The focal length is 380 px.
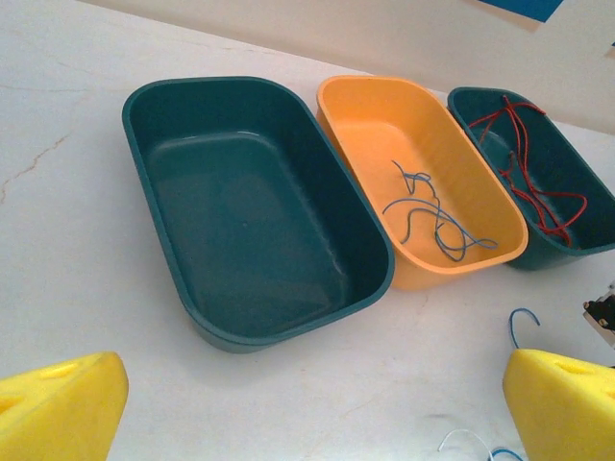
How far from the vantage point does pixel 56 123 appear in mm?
345

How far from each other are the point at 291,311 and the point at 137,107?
0.685 feet

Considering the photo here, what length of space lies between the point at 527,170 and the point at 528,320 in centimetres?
23.4

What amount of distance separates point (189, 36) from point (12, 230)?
0.319 m

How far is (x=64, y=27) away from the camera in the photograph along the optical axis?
16.38 inches

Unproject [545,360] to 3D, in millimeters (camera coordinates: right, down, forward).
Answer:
(52, 29, 82)

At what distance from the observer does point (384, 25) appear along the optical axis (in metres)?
0.507

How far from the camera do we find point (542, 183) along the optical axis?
0.503 metres

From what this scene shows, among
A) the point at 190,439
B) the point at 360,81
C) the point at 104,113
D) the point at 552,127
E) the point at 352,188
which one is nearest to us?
the point at 190,439

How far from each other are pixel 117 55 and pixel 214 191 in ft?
0.699

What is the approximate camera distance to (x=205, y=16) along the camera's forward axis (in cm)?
48.1

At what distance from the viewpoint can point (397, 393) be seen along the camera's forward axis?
30.3cm

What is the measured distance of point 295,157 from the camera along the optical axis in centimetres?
38.2

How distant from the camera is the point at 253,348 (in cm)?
25.5

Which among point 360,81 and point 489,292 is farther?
point 360,81

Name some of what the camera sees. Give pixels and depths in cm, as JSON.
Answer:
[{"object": "bins", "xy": [259, 240], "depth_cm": 33.8}, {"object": "orange bin", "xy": [337, 91], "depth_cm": 41.4}, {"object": "dark teal bin", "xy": [131, 101], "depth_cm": 29.8}]

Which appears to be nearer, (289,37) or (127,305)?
(127,305)

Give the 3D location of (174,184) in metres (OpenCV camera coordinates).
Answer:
(-0.121, -0.041, 0.342)
